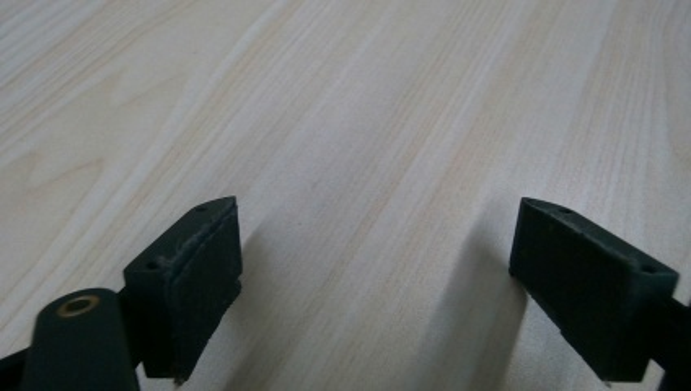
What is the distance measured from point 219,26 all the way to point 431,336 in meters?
0.136

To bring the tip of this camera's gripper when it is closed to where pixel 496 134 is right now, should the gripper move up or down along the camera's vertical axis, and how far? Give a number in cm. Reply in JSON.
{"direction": "up", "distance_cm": 2.8}

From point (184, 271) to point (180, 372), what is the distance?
0.019 m

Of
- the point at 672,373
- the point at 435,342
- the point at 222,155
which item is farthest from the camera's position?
the point at 222,155

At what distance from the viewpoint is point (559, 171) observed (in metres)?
0.115

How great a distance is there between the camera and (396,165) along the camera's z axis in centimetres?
11.6

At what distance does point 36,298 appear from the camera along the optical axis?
100mm

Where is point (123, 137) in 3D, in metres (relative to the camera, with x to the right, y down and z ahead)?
(-0.076, -0.020, 0.120)

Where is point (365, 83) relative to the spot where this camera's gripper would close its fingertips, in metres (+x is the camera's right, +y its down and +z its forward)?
(-0.002, -0.048, 0.015)

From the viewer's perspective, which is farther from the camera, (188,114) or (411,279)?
(188,114)

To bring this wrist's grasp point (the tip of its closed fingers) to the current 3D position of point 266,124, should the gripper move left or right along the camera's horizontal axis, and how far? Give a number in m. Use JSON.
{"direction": "left", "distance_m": 0.037}

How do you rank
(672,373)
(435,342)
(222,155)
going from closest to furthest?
(672,373) → (435,342) → (222,155)

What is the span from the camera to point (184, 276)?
0.064m

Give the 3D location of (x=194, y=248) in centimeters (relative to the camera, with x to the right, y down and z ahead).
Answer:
(-2.9, 1.0, 6.8)

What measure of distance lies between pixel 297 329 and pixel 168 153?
71mm

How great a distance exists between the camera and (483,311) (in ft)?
0.323

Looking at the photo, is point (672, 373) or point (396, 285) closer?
point (672, 373)

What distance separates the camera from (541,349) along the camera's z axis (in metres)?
0.095

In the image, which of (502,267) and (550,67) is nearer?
(502,267)

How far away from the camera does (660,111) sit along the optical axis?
0.123 metres

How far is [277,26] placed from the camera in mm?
140

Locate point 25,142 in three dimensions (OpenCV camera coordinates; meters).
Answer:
(-0.109, -0.018, 0.119)

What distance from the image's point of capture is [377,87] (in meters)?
0.128

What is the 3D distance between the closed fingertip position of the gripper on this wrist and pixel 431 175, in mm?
23

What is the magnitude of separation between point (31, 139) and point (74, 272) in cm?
5.3

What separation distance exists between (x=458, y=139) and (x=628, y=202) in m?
0.056

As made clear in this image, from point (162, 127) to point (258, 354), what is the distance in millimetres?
82
